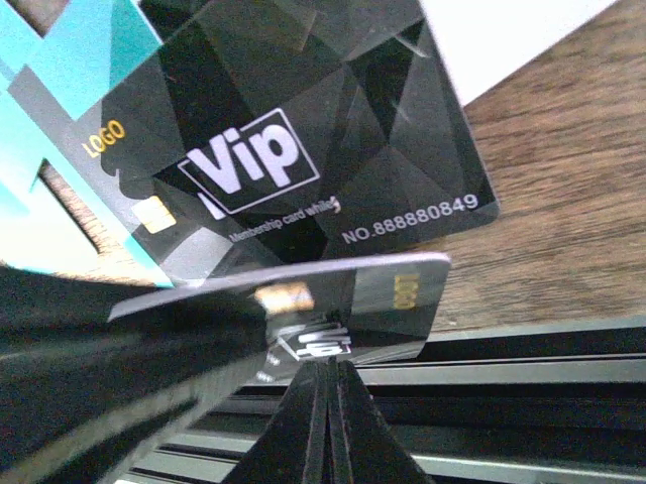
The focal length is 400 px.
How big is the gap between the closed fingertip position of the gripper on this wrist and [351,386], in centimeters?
1.9

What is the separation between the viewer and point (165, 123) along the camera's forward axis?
82mm

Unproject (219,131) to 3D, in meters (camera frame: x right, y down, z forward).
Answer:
(-0.020, -0.022, 0.078)

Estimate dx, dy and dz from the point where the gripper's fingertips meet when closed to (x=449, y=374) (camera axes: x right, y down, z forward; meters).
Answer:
(0.038, 0.006, 0.024)

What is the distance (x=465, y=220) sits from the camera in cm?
7.1

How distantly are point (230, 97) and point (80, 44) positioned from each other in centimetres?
3.5

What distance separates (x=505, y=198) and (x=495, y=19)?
0.092 feet

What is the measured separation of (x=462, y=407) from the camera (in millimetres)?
122

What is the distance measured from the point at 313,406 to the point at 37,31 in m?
0.096

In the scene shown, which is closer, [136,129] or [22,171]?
[136,129]

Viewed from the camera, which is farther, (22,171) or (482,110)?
(22,171)

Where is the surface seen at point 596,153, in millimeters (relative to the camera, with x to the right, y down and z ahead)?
(41, -13, 59)

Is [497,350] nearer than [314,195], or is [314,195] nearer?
[314,195]

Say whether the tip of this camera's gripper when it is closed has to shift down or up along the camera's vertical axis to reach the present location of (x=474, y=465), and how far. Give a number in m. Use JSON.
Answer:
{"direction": "down", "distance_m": 0.027}

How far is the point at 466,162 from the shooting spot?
6.5 cm

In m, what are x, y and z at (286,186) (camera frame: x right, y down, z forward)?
(-0.007, -0.011, 0.080)

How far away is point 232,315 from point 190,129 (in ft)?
0.130

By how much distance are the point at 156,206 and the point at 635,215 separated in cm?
9.7

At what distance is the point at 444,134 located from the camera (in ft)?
0.209

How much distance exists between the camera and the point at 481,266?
7.6 centimetres

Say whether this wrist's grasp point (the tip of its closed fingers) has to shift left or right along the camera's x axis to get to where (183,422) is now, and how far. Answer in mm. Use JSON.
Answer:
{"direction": "left", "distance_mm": 30}

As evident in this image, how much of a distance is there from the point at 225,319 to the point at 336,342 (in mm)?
43

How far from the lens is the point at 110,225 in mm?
109

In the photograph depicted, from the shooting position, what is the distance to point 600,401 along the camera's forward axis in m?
0.104

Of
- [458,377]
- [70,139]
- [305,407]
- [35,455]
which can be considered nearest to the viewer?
[35,455]

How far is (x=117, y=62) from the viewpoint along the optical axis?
0.078 m

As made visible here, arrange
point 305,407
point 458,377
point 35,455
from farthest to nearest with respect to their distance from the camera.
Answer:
point 458,377 → point 305,407 → point 35,455
